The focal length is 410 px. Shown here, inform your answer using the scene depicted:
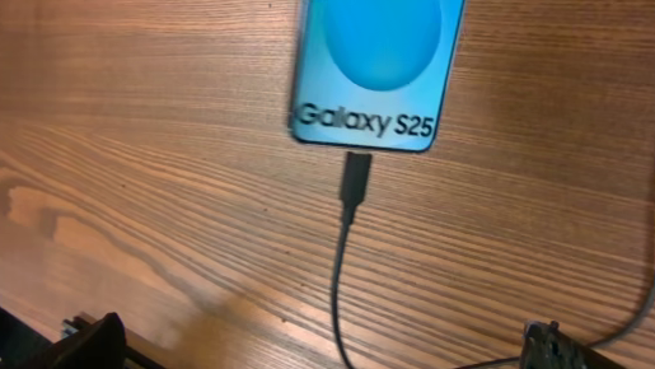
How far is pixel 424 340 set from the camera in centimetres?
30.3

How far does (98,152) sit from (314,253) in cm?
31.0

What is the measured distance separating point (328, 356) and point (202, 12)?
0.339 meters

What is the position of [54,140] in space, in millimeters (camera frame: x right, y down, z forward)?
(-355, -57, 530)

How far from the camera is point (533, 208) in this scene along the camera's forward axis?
10.50 inches

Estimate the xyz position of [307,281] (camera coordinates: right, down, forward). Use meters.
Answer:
(-0.017, 0.083, 0.350)

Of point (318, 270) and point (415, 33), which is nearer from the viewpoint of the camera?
point (415, 33)

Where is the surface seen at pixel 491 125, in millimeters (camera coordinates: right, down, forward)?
(110, -40, 278)

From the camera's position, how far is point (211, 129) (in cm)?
39.8

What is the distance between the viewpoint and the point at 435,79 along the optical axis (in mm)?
172

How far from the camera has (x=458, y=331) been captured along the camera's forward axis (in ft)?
0.955

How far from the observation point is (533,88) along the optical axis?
0.870 feet

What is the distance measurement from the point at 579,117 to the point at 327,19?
0.597 feet

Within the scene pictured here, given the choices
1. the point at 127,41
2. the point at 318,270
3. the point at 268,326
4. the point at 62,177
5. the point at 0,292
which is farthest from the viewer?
the point at 0,292

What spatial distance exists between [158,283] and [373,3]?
1.267ft

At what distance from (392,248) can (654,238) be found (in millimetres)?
160

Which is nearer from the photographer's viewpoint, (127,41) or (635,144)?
(635,144)

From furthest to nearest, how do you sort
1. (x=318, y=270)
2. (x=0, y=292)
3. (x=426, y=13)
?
(x=0, y=292) > (x=318, y=270) > (x=426, y=13)

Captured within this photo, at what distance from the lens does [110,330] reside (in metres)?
0.087

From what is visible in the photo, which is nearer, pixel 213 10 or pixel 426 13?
pixel 426 13

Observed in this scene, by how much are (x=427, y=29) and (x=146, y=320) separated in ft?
1.409

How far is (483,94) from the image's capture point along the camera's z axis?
28.0cm

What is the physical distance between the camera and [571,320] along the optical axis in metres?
0.257
